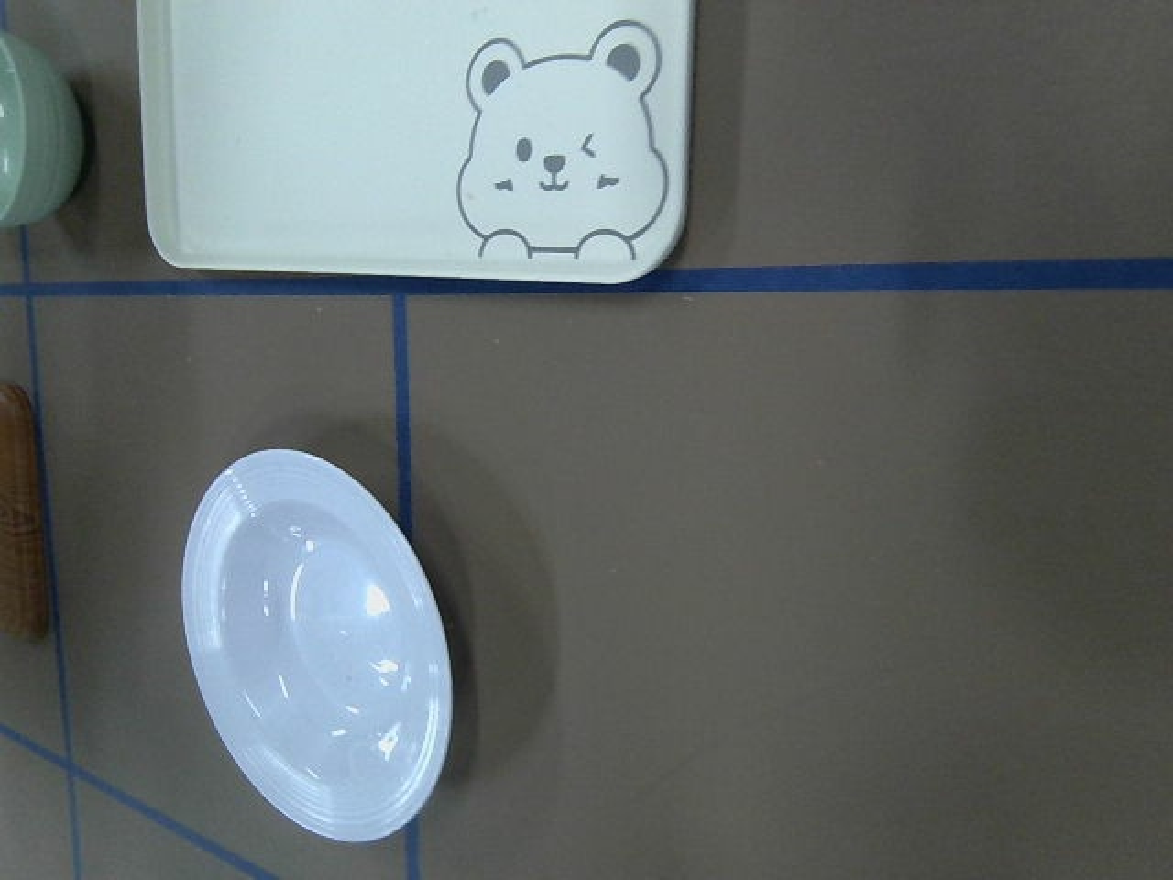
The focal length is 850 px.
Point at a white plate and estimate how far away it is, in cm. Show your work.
Pixel: (312, 618)
Endpoints: (254, 456), (380, 835)
Size in the image = sqrt((380 - 254)^2 + (835 - 456)^2) = 399 px
Physical size: about 21.9 cm
Depth = focal length * physical size / size in the image = 850 * 21.9 / 399 = 46.7 cm
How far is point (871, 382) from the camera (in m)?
0.327
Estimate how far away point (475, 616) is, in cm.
44.7
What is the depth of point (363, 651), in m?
0.485
